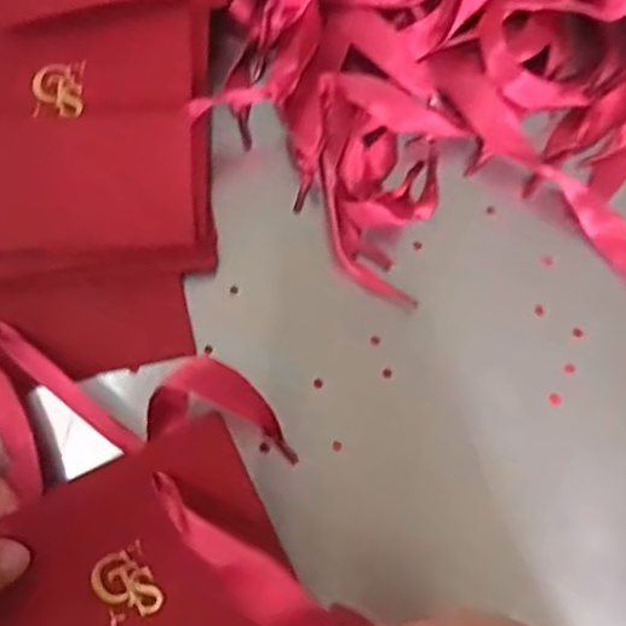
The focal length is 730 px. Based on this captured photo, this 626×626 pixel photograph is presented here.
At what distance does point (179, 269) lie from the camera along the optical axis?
374 mm

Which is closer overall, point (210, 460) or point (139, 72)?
point (210, 460)

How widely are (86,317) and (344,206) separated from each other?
0.507ft

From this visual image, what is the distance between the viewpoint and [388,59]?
0.406 m

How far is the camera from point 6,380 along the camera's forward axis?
0.350 metres

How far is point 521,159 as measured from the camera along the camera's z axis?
0.410 m

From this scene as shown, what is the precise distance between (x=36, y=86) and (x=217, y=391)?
18.6 centimetres

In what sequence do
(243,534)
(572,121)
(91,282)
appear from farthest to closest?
(572,121) > (91,282) > (243,534)

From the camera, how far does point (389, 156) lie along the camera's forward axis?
40.8 cm

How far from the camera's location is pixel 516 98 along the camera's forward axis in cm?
40.7

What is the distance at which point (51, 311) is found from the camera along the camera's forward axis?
0.386 metres

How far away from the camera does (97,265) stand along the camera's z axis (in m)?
0.366

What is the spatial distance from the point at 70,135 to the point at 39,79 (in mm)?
34

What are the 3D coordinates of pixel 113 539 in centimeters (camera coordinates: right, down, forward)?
(-9.2, 10.1, 32.9)

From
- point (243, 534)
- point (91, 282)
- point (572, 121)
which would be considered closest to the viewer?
point (243, 534)

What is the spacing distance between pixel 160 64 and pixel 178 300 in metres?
0.129

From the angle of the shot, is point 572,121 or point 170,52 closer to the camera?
point 170,52

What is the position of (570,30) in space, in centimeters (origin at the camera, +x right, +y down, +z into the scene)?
(15.0, -17.0, 44.2)

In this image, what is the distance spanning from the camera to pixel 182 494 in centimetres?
32.1

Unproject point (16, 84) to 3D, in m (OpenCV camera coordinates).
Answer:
(-0.157, -0.121, 0.354)

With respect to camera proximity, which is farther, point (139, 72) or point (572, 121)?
point (572, 121)

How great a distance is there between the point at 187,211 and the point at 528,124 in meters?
0.206

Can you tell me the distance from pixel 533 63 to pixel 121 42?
0.229 metres
